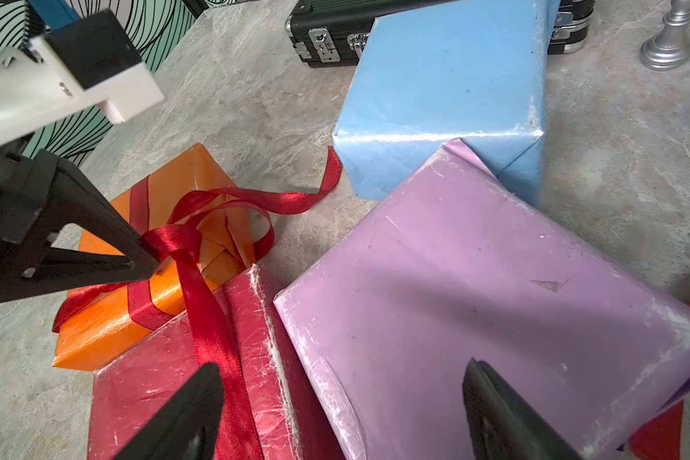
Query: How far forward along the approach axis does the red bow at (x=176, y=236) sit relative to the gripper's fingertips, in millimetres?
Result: 116 millimetres
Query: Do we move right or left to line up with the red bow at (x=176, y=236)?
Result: left
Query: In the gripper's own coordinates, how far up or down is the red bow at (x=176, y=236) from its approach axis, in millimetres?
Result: 30 millimetres down
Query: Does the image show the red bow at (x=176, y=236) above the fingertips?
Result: yes
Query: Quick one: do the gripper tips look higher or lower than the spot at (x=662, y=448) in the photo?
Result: higher
